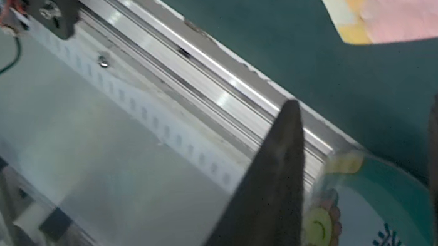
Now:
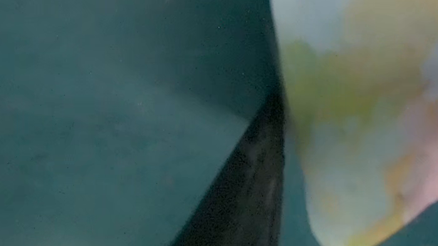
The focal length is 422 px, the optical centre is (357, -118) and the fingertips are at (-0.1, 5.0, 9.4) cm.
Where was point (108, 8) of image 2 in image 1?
out of view
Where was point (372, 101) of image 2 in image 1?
out of view
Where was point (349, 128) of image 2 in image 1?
out of view
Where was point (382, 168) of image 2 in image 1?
out of view
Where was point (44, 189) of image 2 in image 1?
[246, 3]
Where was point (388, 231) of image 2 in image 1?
[363, 39]
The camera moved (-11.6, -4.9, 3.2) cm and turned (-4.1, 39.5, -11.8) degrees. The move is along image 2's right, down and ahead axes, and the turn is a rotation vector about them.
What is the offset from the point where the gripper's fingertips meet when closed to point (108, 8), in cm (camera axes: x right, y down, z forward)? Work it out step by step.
Match in image 1: out of view, so can't triangulate
Depth by eye ~ 7.9 cm
Right of the camera ~ -4.7 cm
Down from the camera ~ 2.2 cm
Offset = (right, down, depth) - fingertips = (-4.7, 2.2, 7.9) - (-0.1, 5.0, 9.4) = (-4.6, -2.8, -1.5) cm
Is that point where the fingertips would close? no
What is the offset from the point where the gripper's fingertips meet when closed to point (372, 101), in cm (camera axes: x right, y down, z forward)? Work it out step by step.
Match in image 1: out of view, so can't triangulate
Depth by eye ~ 8.6 cm
Right of the camera ~ 0.3 cm
Down from the camera ~ 4.2 cm
Offset = (right, down, depth) - fingertips = (0.3, 4.2, 8.6) - (-0.1, 5.0, 9.4) = (0.4, -0.8, -0.8) cm
Is that point where the fingertips would close? maybe
